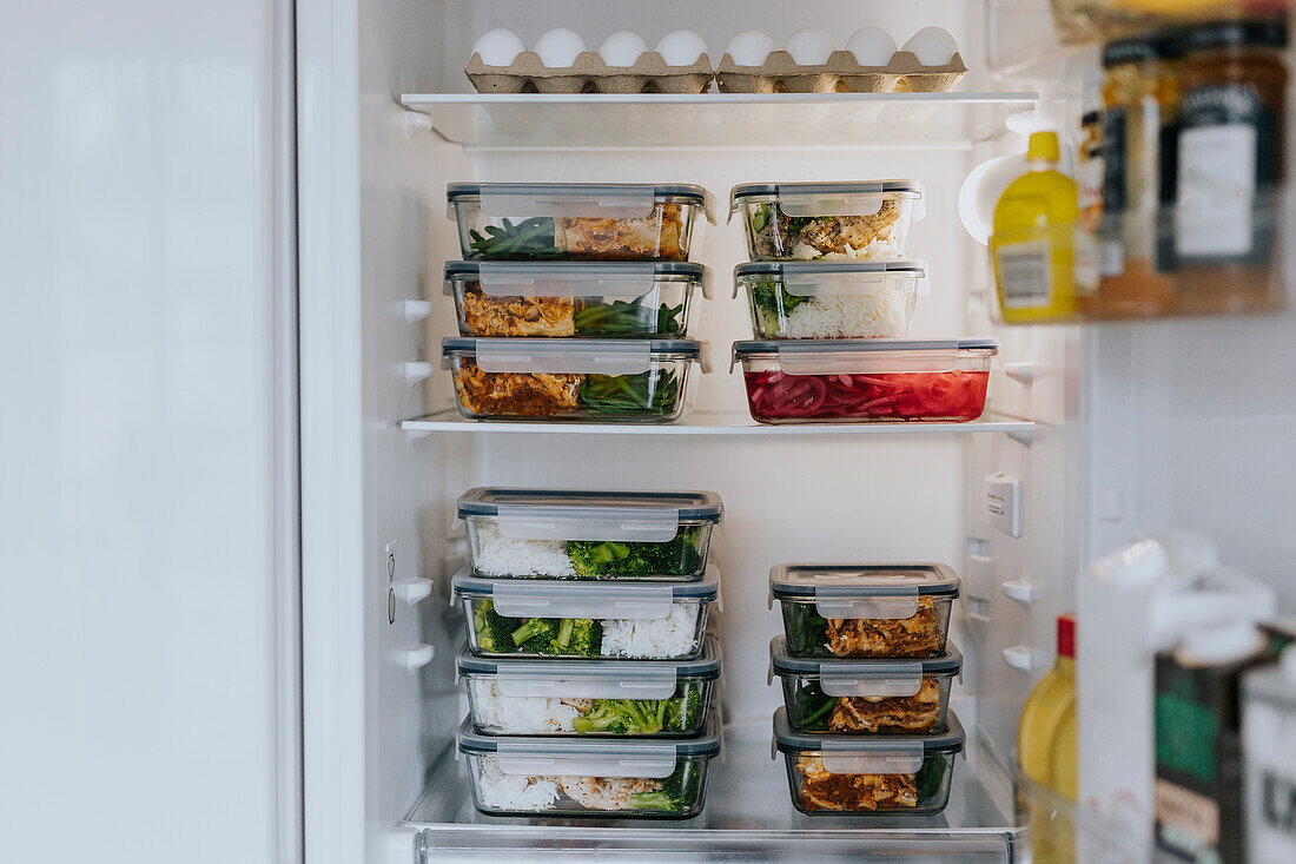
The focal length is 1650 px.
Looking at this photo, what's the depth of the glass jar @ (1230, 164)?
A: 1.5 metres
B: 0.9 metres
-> B
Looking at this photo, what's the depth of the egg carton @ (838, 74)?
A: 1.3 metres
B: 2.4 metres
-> A
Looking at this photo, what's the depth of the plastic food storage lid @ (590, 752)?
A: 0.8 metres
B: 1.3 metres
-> B
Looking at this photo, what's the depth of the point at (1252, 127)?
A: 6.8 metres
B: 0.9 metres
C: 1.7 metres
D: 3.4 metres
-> B
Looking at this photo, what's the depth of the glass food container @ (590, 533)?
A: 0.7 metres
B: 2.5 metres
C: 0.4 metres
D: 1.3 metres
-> D
